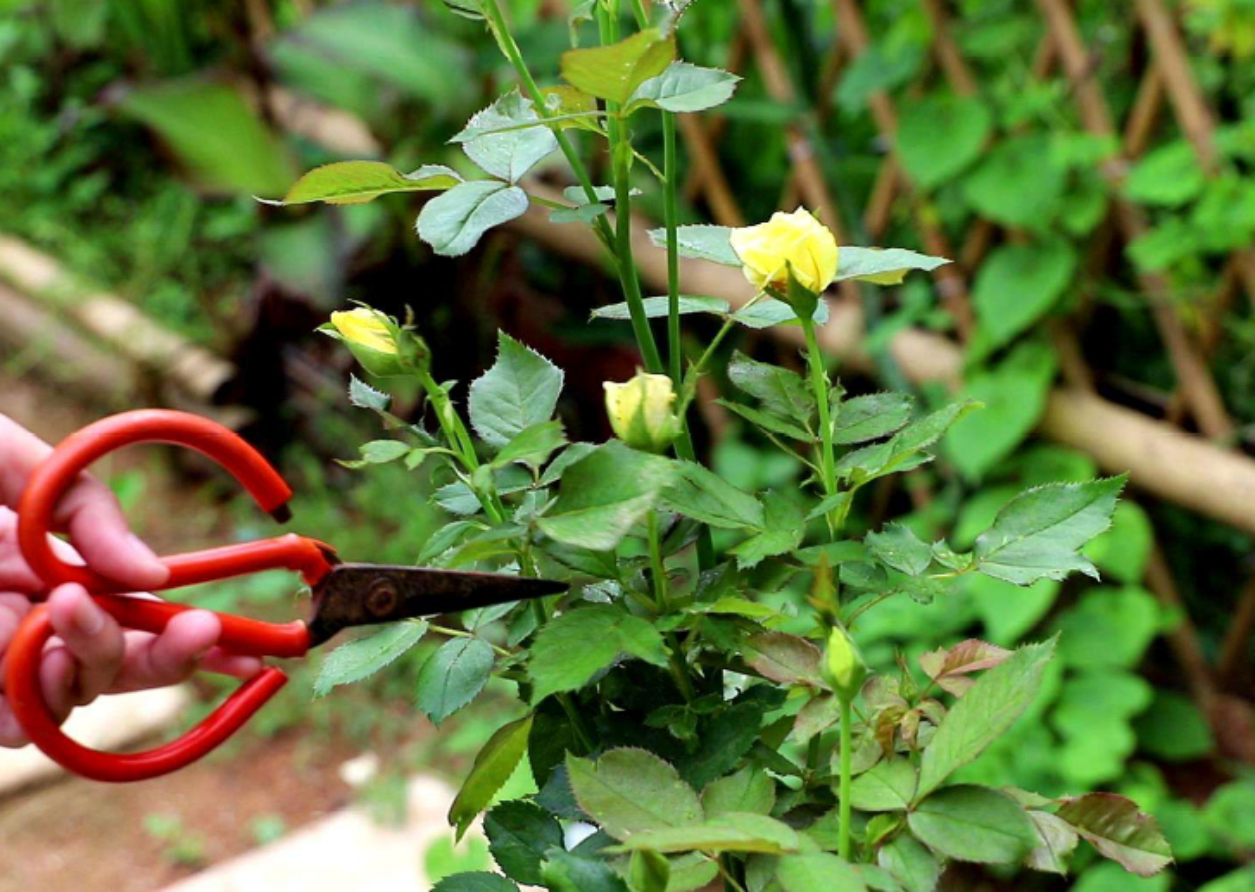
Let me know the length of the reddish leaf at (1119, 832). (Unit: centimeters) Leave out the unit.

3.9

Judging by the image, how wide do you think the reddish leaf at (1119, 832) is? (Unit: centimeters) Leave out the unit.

2.0

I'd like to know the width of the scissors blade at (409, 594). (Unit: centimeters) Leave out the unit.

1.9

